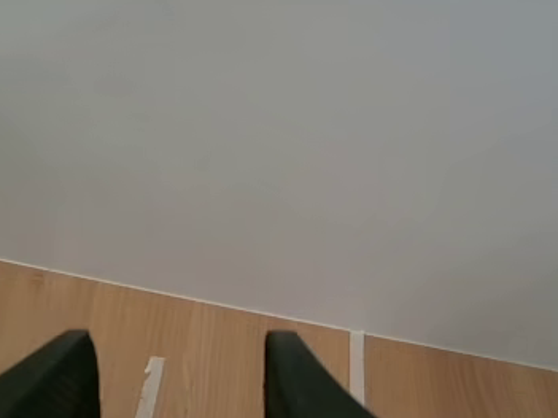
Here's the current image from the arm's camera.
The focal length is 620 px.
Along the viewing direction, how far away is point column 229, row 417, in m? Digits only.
0.466
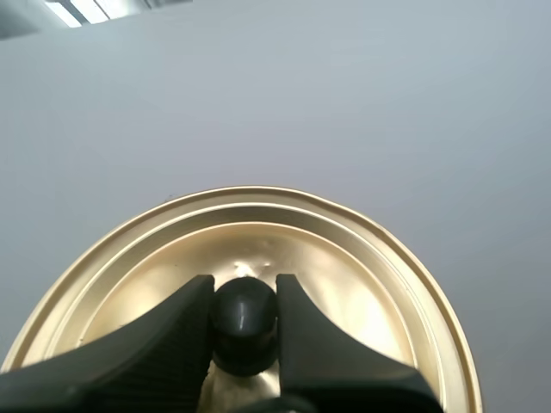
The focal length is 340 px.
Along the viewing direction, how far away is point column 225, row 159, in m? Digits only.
0.258
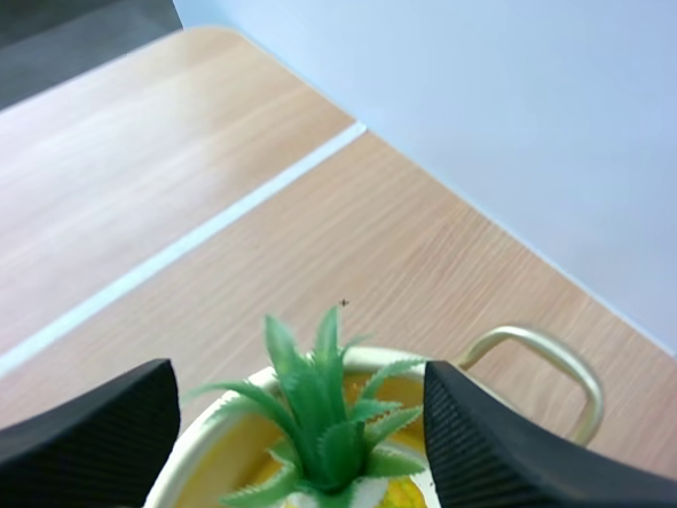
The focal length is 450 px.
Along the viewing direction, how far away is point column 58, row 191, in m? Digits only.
0.329
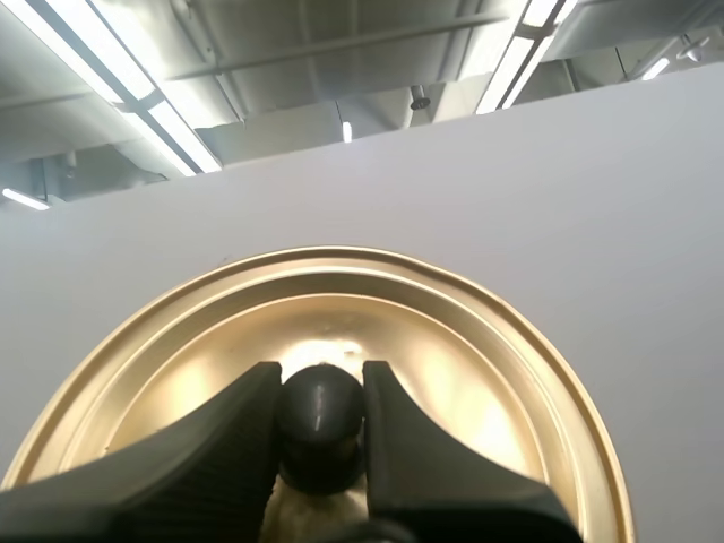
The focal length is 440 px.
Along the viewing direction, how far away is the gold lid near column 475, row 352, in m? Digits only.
0.156
